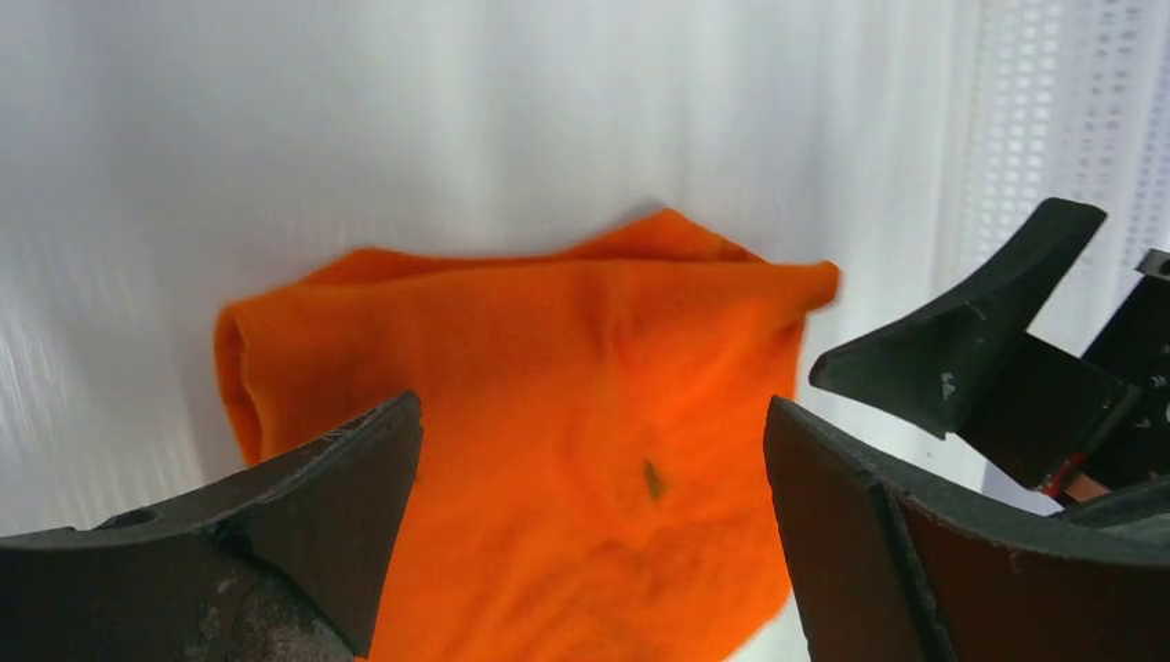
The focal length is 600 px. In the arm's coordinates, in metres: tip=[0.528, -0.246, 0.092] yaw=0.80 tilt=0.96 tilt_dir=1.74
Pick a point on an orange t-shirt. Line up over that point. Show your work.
Orange t-shirt: pixel (552, 359)
Going straight down, the gripper lands at: (481, 368)
Gap right in the picture ~ 0.027 m
Gap up in the picture ~ 0.000 m
Picture right, in the arm's axes = (cos(yaw), sin(yaw)) = (cos(0.80), sin(0.80)) = (0.697, 0.717)
Picture up, in the arm's axes = (-sin(yaw), cos(yaw)) = (-0.717, 0.697)
Move = gap right * picture right + gap up * picture up = 0.027 * (0.697, 0.717) + 0.000 * (-0.717, 0.697) = (0.019, 0.019) m
New position = tip + move = (0.528, -0.246) + (0.019, 0.019) = (0.547, -0.227) m
Distance to move = sqrt(0.019**2 + 0.019**2) = 0.027 m
Lined up already (within 0.02 m)? 0.027 >= 0.02, so no
